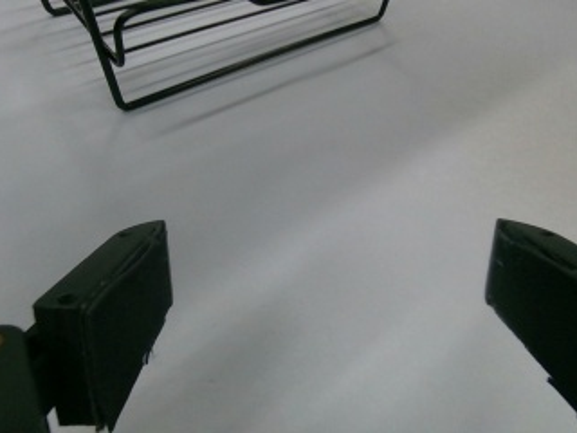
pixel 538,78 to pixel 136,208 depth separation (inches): 3.5
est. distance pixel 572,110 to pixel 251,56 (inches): 8.1
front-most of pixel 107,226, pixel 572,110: pixel 107,226
